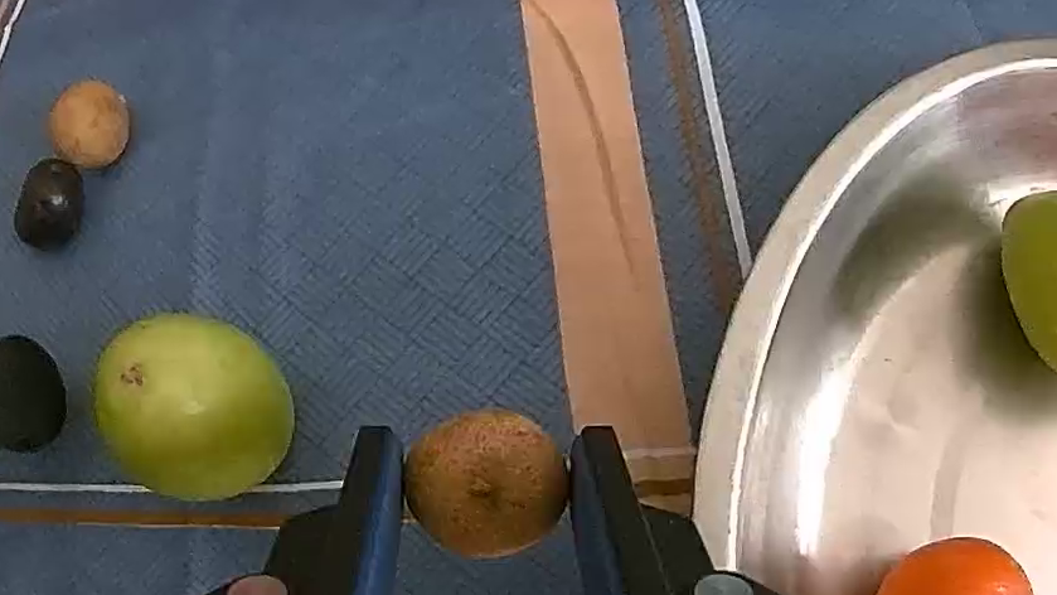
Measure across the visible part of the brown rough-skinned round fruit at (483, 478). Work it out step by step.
Physical size ≈ 2.4 cm
Edge pixels: (453, 418), (519, 550)
Apparent size = √((519 − 453)² + (550 − 418)²) = 148 px
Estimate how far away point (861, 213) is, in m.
0.15
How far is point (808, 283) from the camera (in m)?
0.14
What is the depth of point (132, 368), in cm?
13.4
